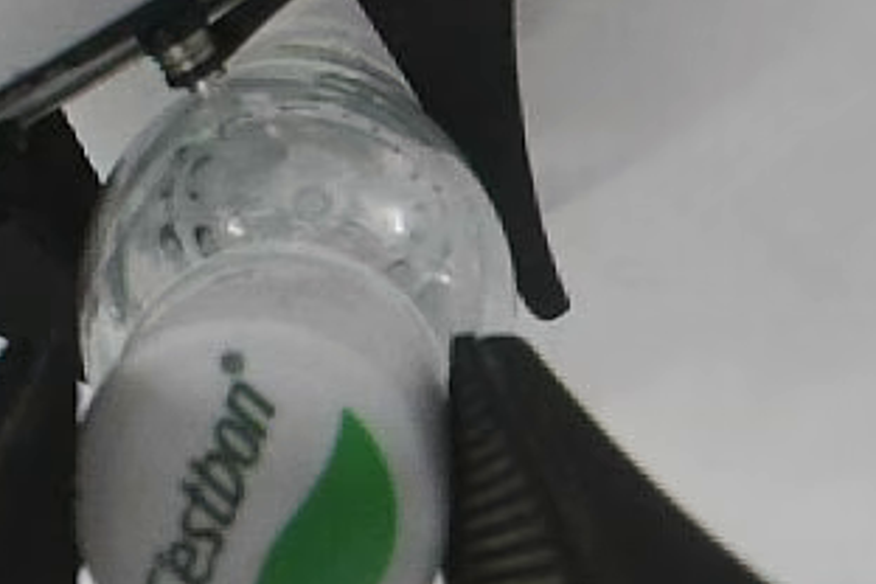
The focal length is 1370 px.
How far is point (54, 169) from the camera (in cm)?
21.6
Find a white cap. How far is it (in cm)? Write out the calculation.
Location: (265, 436)
Endpoints: (80, 468), (447, 468)
Size in the image = 447 - 80 = 367 px
Real size: about 2.9 cm
Distance from the camera = focal length * real size / size in the image = 1370 * 2.9 / 367 = 10.8 cm
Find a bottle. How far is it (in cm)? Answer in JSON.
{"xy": [203, 478], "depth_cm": 10.8}
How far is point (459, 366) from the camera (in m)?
0.111
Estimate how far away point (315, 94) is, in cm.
17.6
